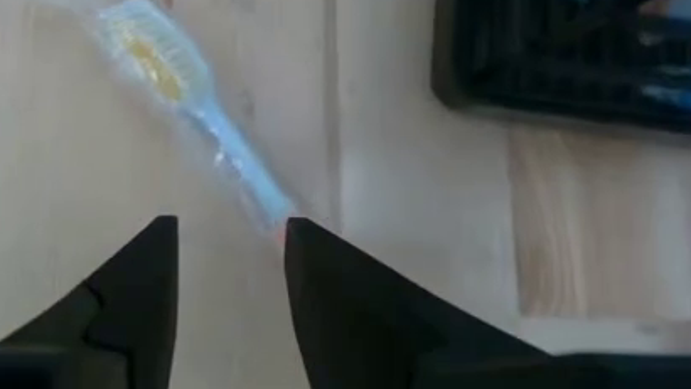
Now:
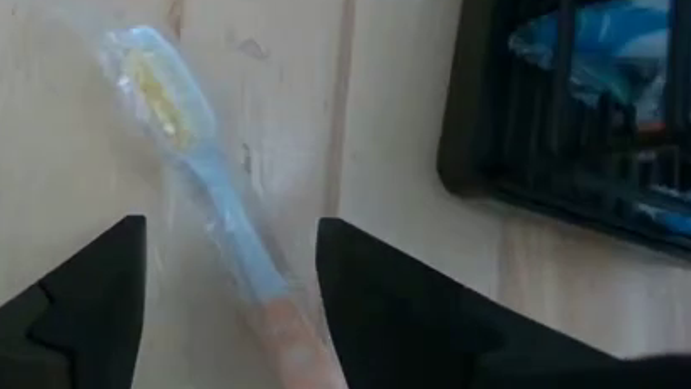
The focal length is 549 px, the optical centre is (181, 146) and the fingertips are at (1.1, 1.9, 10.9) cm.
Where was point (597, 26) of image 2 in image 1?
out of view
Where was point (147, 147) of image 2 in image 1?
[148, 102]
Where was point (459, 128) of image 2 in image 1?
[444, 44]
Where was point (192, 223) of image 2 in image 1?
[205, 165]
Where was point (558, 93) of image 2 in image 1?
out of view
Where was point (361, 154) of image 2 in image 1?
[357, 84]
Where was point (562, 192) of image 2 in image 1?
[556, 89]
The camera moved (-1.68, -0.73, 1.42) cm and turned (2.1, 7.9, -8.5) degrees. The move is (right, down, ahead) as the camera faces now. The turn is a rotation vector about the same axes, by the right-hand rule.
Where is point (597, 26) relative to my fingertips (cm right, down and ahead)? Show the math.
Same point in image 1: out of view, so can't triangulate
Estimated depth ≈ 11.1 cm
Right of the camera = (x − centre x) × depth / focal length = (597 − 181) × 11.1 / 549 = 8.4 cm
Down from the camera = (y − centre y) × depth / focal length = (26 − 146) × 11.1 / 549 = -2.4 cm
From the fingertips = (right, down, depth) − fingertips = (8.4, -2.4, 11.1) − (1.1, 1.9, 10.9) = (7.3, -4.3, 0.2) cm
Between the fingers? no
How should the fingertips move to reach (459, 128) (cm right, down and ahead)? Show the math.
Same point in image 1: (444, 44)
Lens distortion: small
Corrected for the turn = (444, 44) rotated by (-2.1, -7.9, 8.5) degrees = (365, 102)
Shift in x = 365 − 459 = -94 px
Pixels from centre = 365 − 181 = 184 px
Depth = (focal length × move right − pixels from centre × move ahead) / shift = (549 × (-1.68) − 184 × 1.42) / (-94) = (-922.32 − 261.28) / (-94) = -1183.6 / (-94) = 12.6 cm
Right of the camera = (x − centre x) × depth / focal length = (459 − 181) × 12.6 / 549 = 6.4 cm
Down from the camera = (y − centre y) × depth / focal length = (128 − 146) × 12.6 / 549 = -0.4 cm
From the fingertips = (right, down, depth) − fingertips = (6.4, -0.4, 12.6) − (1.1, 1.9, 10.9) = (5.3, -2.3, 1.7) cm
Between the fingers? no
